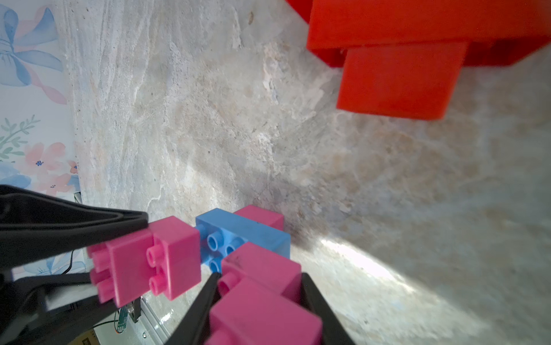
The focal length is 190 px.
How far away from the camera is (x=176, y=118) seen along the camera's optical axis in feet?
0.623

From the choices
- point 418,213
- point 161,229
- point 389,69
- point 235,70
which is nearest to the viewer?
point 389,69

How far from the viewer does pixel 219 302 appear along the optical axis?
0.066m

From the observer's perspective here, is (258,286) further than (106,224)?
No

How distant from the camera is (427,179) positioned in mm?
85

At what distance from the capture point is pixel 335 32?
0.069 meters

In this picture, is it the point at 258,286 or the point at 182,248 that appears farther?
the point at 182,248

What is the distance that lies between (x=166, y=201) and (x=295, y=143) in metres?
0.181

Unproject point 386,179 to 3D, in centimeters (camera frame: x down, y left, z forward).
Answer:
(0.3, -6.0, 9.4)

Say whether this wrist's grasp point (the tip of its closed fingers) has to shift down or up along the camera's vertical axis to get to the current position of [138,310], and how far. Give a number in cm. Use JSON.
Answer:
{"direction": "down", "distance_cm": 18.7}

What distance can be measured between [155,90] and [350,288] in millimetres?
236

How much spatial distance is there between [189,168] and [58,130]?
526mm

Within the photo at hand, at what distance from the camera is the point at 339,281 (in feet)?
0.385

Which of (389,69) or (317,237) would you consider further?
(317,237)

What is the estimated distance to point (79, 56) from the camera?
329 mm

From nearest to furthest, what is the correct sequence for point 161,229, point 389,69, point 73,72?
point 389,69, point 161,229, point 73,72

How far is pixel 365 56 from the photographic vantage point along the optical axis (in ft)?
0.212

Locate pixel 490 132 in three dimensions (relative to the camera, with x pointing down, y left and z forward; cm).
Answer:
(-1.4, -8.5, 7.2)

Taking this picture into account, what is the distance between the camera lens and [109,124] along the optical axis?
0.985 ft

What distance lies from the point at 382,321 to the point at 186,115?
20.1cm

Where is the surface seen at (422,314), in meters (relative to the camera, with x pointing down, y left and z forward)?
(0.065, -0.078, 0.095)

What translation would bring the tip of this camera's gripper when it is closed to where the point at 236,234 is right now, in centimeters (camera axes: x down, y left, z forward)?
(-1.8, 1.6, 1.3)

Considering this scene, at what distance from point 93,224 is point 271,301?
97 mm

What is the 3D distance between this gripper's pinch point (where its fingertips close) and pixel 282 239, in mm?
21

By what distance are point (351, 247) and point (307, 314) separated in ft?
0.197

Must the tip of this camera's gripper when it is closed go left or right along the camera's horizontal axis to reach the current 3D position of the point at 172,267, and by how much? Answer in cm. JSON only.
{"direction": "left", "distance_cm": 4.7}

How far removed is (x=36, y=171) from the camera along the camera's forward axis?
47.1cm
